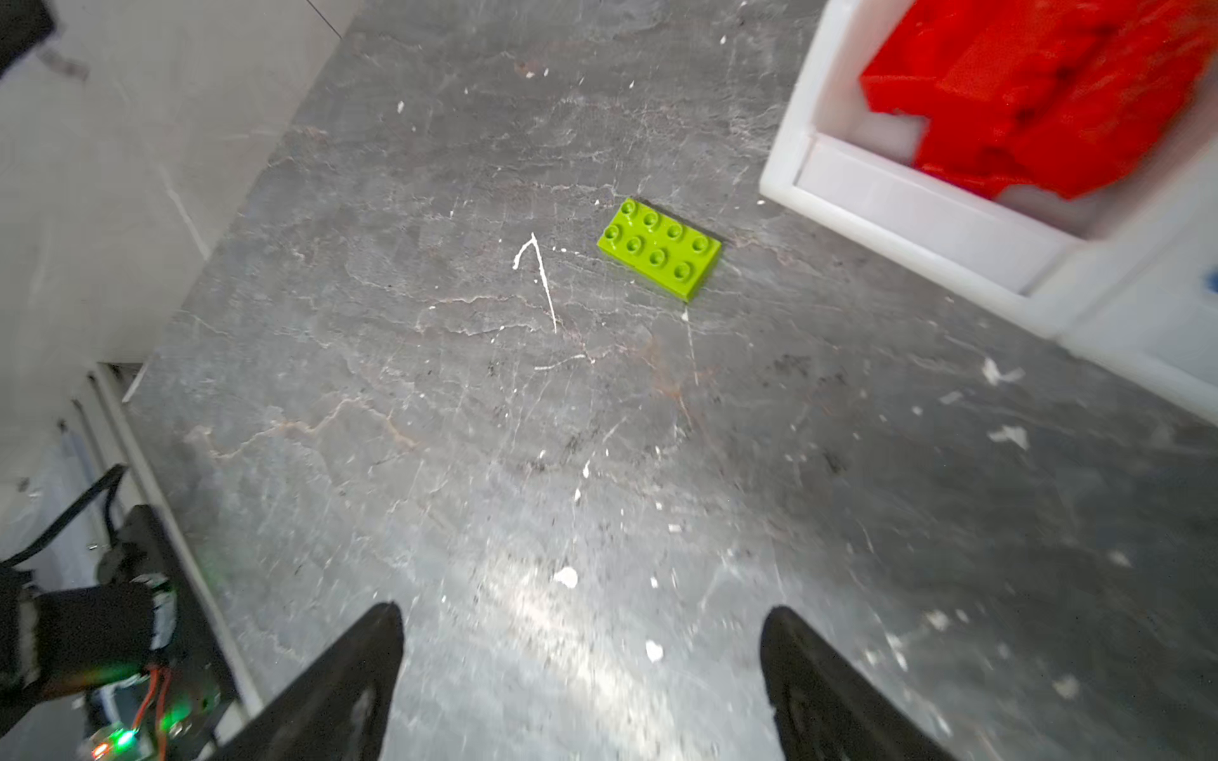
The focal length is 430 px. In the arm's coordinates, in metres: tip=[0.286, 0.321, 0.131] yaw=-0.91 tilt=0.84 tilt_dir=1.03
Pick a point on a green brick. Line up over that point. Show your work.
Green brick: at (649, 241)
Going straight down, the gripper lands at: (673, 567)
Error right in the picture ~ 0.000 m
Error up in the picture ~ 0.157 m
Picture right, in the arm's axes = (cos(yaw), sin(yaw)) = (cos(-0.91), sin(-0.91)) = (0.614, -0.790)
Picture up, in the arm's axes = (-sin(yaw), cos(yaw)) = (0.790, 0.614)
Move = error right * picture right + error up * picture up = 0.000 * (0.614, -0.790) + 0.157 * (0.790, 0.614) = (0.124, 0.096) m
Target = tip + move = (0.286, 0.321) + (0.124, 0.096) = (0.410, 0.417) m
Length of the move = sqrt(0.124**2 + 0.096**2) = 0.157 m
Already lined up (within 0.02 m)? 0.157 >= 0.02, so no
